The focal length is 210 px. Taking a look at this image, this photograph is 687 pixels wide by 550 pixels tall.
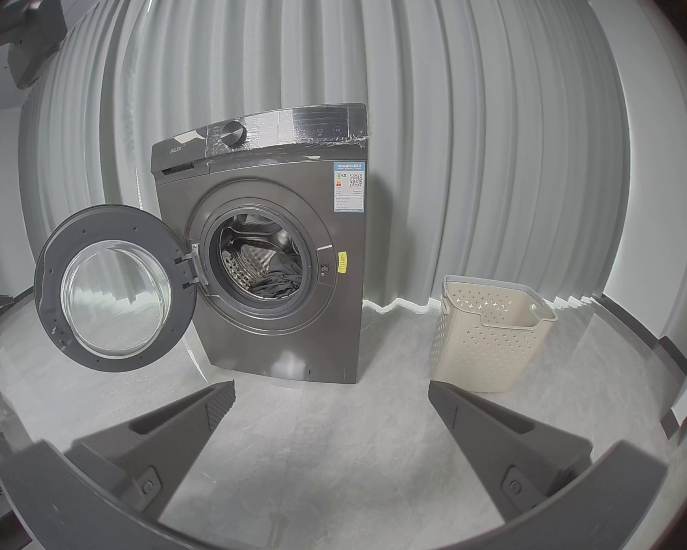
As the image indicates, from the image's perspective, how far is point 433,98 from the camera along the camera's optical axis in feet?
2.456

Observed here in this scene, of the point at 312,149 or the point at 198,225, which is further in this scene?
the point at 198,225

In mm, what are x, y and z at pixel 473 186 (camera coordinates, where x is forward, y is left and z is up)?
(909, -644, 433)

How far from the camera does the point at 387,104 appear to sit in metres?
0.770

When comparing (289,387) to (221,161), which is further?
(289,387)

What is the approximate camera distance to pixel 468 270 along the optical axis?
1.098m

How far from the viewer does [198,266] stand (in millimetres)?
536

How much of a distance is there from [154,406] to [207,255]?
0.630 meters

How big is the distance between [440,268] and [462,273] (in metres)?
0.133

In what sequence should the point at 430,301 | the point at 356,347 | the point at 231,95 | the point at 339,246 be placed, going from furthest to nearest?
the point at 430,301
the point at 231,95
the point at 356,347
the point at 339,246

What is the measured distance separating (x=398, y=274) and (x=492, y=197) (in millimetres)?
642

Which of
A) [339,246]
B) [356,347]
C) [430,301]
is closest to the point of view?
[339,246]

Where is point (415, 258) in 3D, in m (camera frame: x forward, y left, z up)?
(1.097, -0.384, 0.086)

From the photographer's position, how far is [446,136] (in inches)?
31.90

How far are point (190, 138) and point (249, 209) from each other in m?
0.252

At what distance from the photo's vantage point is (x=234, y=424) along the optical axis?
0.534 metres

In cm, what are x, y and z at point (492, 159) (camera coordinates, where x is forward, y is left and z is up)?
(83.9, -73.9, 56.6)

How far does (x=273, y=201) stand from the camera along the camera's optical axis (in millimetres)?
464

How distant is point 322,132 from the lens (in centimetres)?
38.5

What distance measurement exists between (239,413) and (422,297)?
1042 millimetres

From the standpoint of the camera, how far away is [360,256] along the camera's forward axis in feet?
1.651

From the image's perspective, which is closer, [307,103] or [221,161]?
[221,161]

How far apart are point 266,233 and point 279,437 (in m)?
0.717
